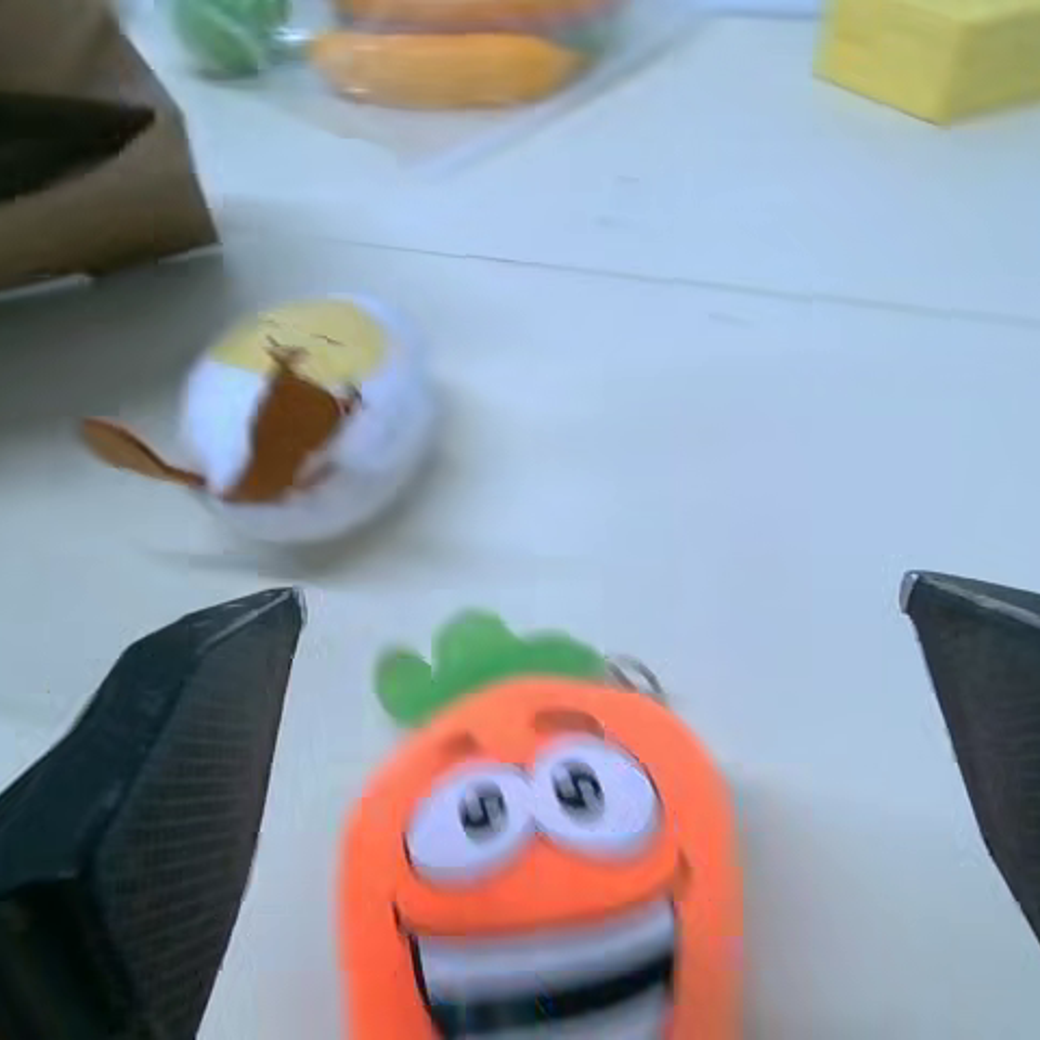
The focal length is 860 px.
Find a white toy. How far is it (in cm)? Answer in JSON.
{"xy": [306, 421], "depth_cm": 19.7}
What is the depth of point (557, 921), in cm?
11.5
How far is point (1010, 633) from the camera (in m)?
0.080
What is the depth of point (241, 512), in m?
0.198
